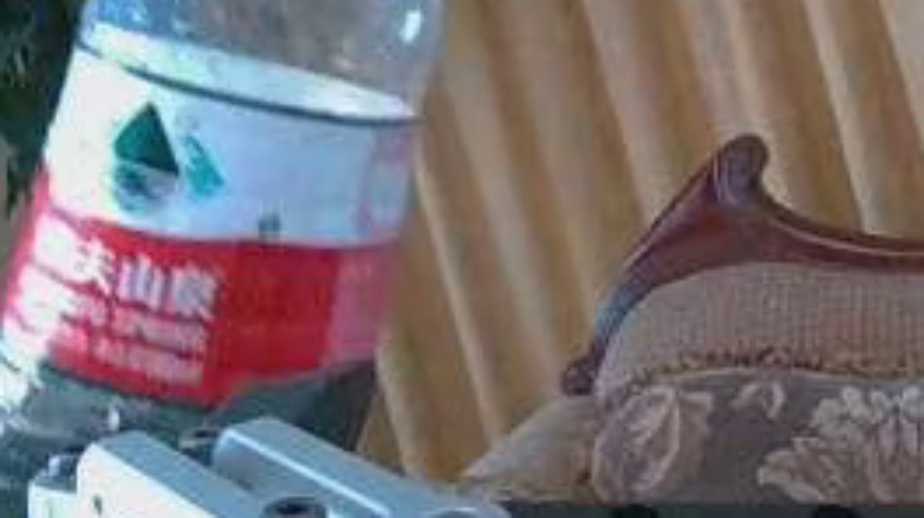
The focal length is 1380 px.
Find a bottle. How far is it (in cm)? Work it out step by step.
Pixel: (211, 232)
Opposite edges: (81, 31), (415, 122)
Apparent span = √((415 − 81)² + (122 − 31)²) = 346 px
Real span ≈ 6.1 cm
Distance = focal length × real span / apparent span = 1380 × 6.1 / 346 = 24.3 cm
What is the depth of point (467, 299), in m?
2.655
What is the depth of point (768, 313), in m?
1.760
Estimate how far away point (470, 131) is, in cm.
263.5
